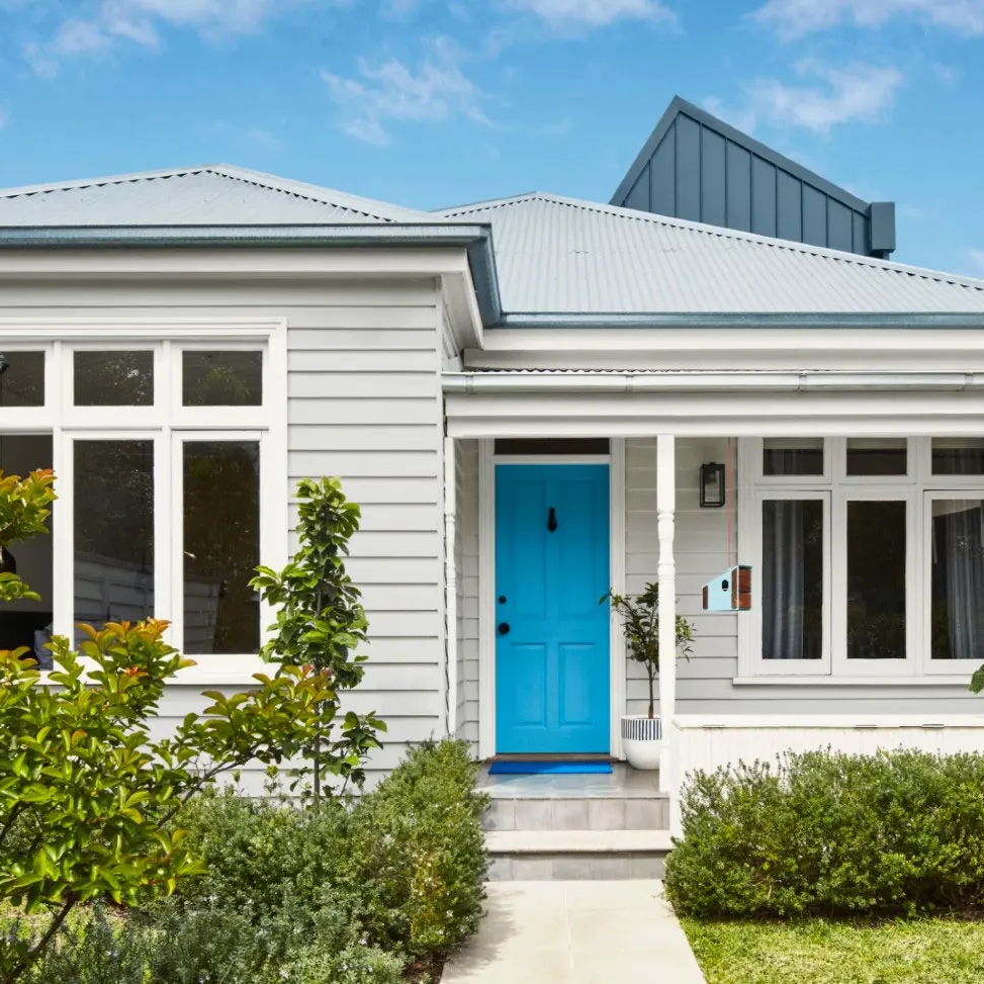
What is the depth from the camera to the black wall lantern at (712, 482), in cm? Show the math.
Edges: (712, 462), (712, 508)
True size parallel to the image plane ≈ 31.2 cm
Size in the image = 508 − 462 = 46 px
Focal length ≈ 1240 px
Depth = focal length × true size / size in the image = 1240 × 31.2 / 46 = 841.0 cm
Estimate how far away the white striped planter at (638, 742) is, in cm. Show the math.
Edges: (641, 715), (641, 769)
True size parallel to the image plane ≈ 34.9 cm
Size in the image = 769 − 715 = 54 px
Depth = focal length × true size / size in the image = 1240 × 34.9 / 54 = 801.4 cm
